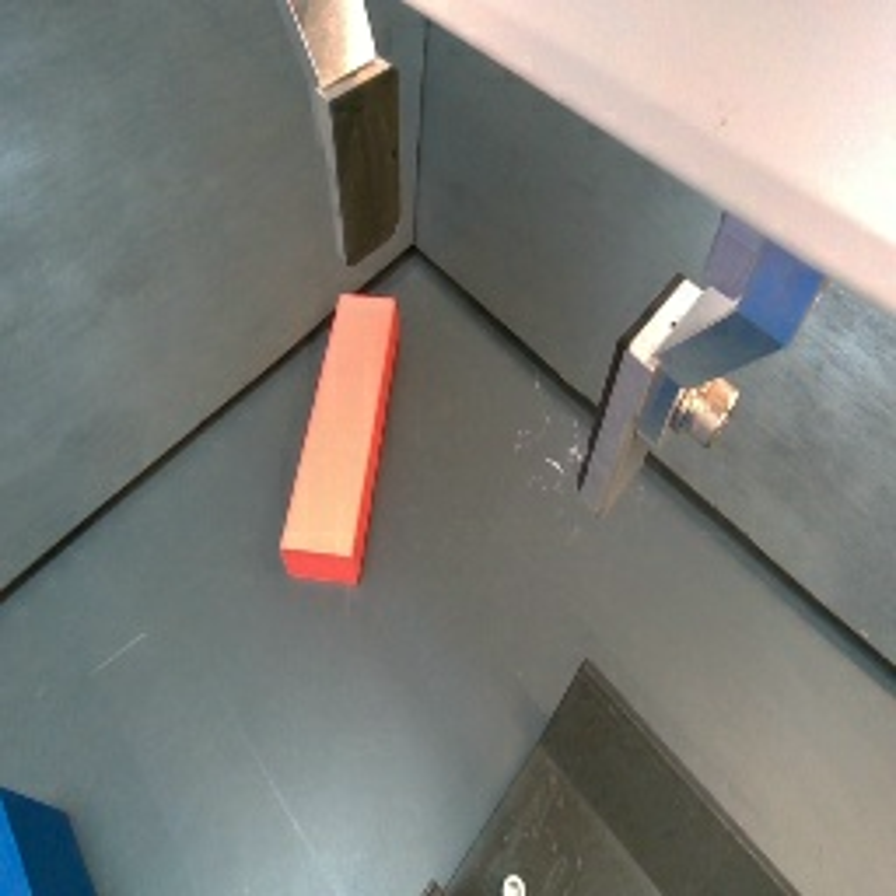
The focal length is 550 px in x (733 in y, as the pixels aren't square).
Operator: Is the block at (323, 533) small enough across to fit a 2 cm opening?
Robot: No.
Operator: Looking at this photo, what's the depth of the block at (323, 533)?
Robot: 295 mm.
